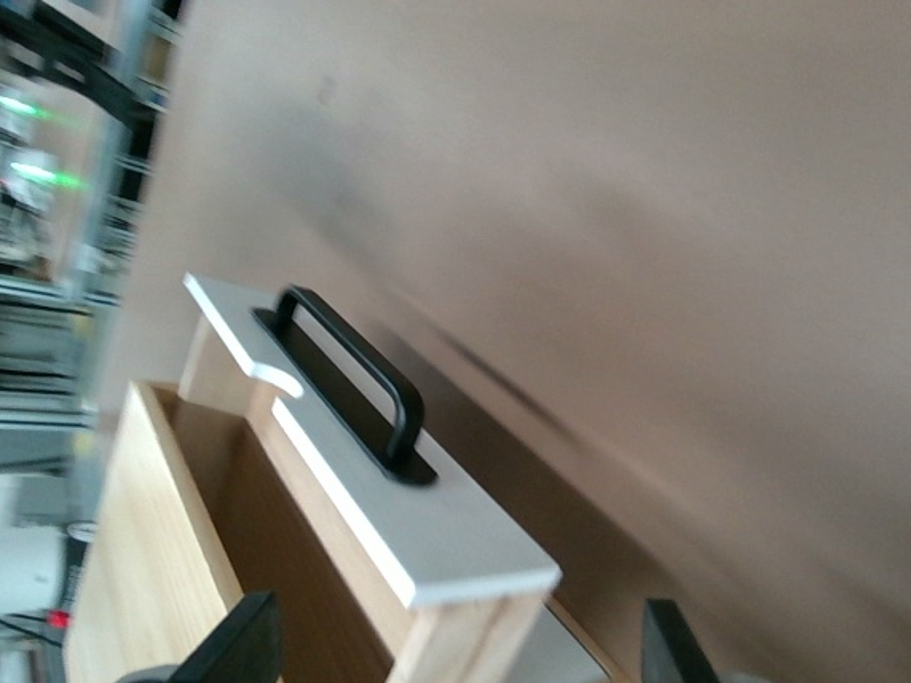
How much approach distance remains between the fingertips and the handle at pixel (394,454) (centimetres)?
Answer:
12.0 centimetres along the approach axis.
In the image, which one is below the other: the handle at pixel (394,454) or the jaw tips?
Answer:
The jaw tips appear below the handle at pixel (394,454) in the image.
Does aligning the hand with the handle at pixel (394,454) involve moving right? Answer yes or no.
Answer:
no
